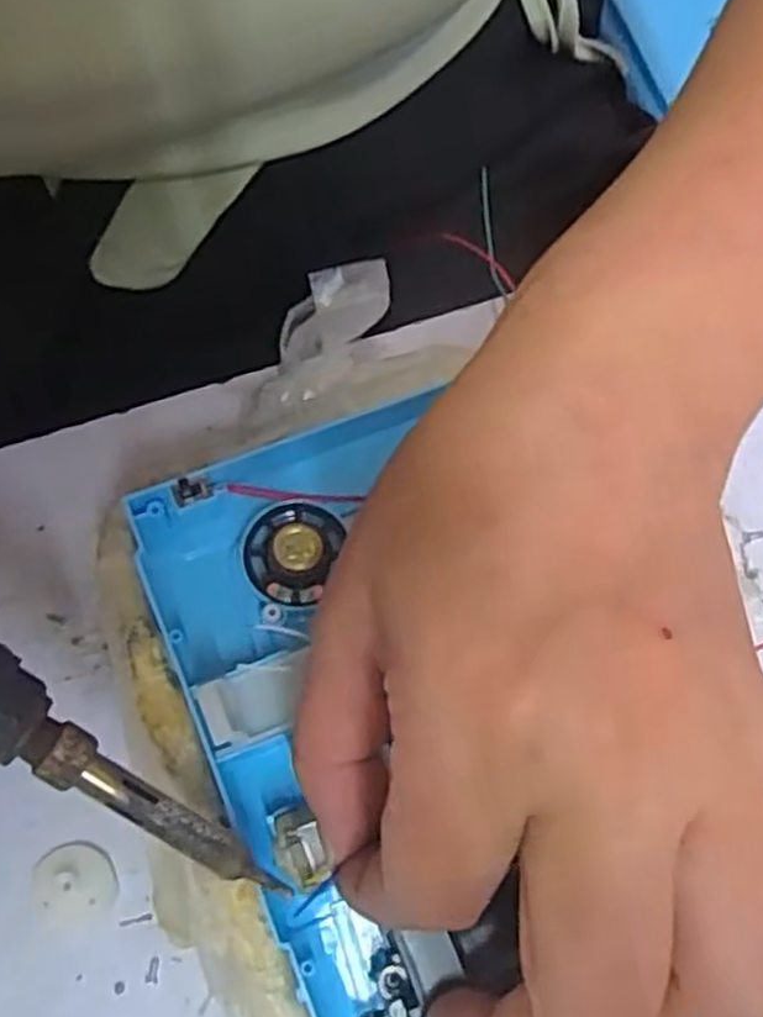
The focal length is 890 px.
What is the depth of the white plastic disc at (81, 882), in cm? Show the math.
Opposite edges: (32, 883), (119, 883)
Actual span ≈ 2.4 cm
Span in the image = 119 − 32 = 87 px
Distance = focal length × actual span ÷ span in the image = 890 × 2.4 ÷ 87 = 24.6 cm
